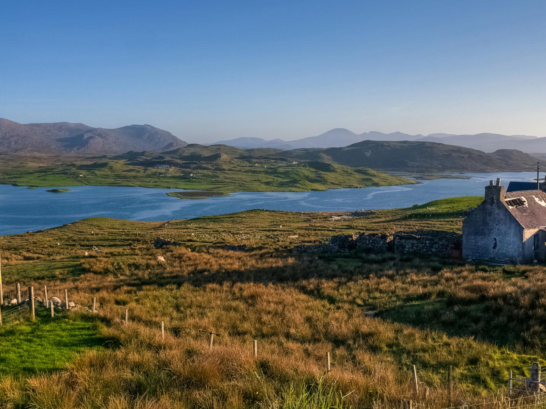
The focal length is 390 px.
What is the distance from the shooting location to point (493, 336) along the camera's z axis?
46.6 ft

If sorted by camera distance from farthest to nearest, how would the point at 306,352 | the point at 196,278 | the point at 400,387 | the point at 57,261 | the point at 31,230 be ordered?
the point at 31,230
the point at 57,261
the point at 196,278
the point at 306,352
the point at 400,387

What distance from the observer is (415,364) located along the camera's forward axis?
39.0 ft

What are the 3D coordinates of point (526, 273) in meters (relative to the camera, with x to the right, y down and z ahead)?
(15.28, 4.21, 23.54)

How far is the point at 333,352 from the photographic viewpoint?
12.3 m

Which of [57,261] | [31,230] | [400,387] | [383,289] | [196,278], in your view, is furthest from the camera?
[31,230]

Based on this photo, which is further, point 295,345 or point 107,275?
point 107,275

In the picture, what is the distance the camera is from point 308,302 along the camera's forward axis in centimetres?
1927

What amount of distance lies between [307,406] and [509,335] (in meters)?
11.7

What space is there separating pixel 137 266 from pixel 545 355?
88.7ft

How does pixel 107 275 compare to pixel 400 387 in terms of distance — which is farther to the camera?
pixel 107 275

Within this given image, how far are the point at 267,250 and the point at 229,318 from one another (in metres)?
20.8

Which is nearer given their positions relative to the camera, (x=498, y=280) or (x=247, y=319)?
(x=247, y=319)

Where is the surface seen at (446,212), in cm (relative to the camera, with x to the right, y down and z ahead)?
(3138, 151, 7052)

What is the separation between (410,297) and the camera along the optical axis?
64.6 feet

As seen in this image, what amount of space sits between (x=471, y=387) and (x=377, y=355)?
2796 mm

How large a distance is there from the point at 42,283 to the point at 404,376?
82.9 ft

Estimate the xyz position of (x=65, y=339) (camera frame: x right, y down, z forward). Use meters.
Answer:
(-6.54, 4.28, 12.39)

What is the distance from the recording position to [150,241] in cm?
4714

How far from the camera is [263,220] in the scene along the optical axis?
77.4 m

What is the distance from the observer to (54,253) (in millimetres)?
41386

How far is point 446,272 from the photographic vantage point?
2462 cm

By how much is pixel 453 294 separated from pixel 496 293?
5.99ft
